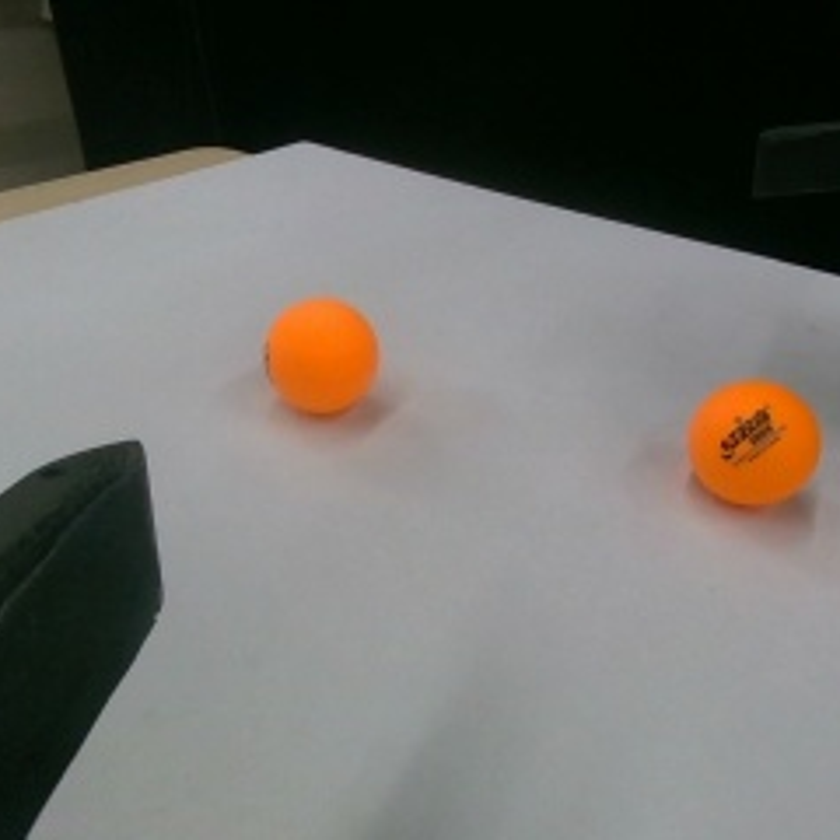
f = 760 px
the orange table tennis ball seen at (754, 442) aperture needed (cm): 3.8
